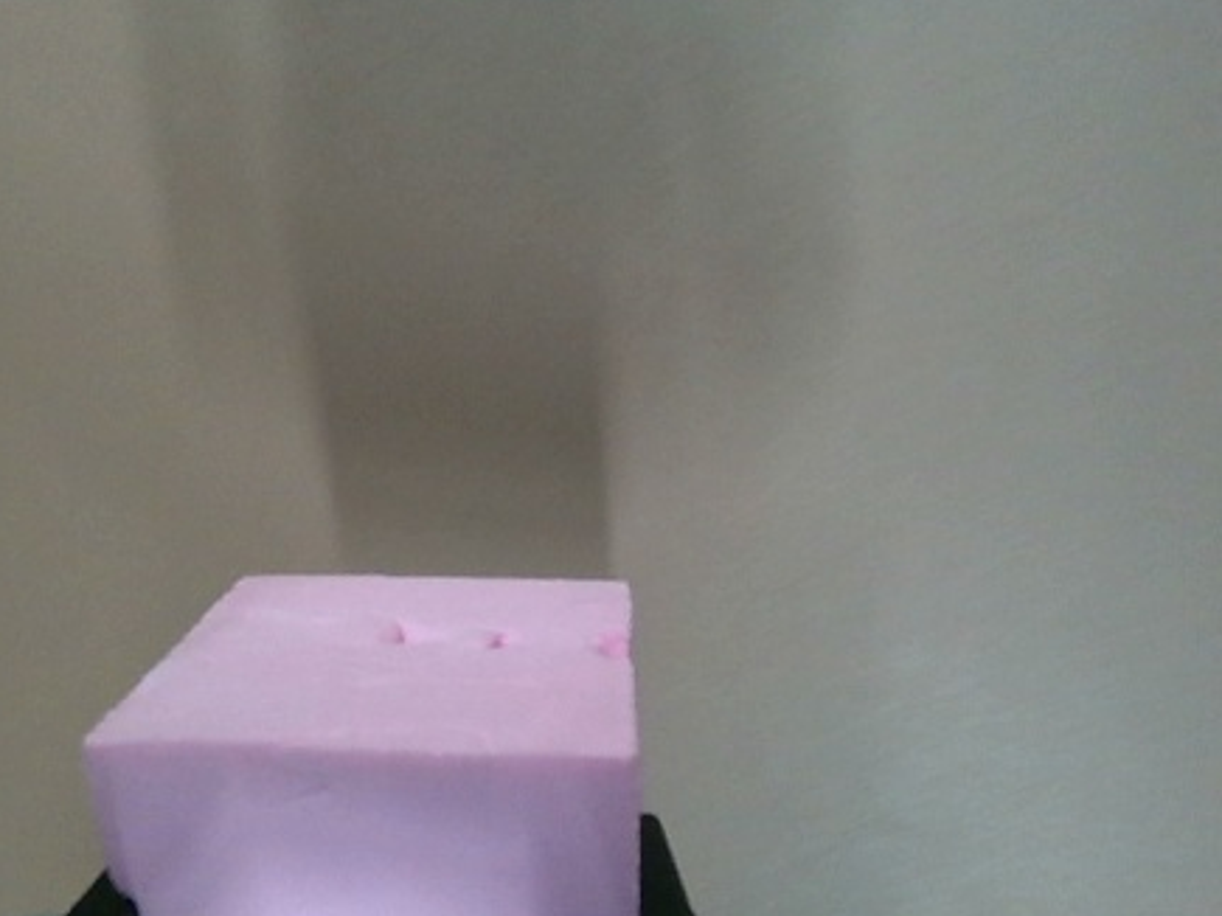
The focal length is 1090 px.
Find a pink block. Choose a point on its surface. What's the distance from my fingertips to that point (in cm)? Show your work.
Where the fingertips would meet: at (404, 898), depth ≈ 16.4 cm
Pink block: at (366, 790), depth ≈ 11.7 cm
Ahead = object depth − fingertip depth = 11.7 − 16.4 = -4.7 cm
Right of the fingertips ≈ -0.1 cm
Down from the fingertips ≈ -3.0 cm
Straight-line distance = √(ahead² + right² + down²) = √((-4.7)² + (-0.1)² + (-3.0)²) = 5.6 cm
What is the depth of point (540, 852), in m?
0.116
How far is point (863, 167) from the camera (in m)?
0.217
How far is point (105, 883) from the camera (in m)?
0.132
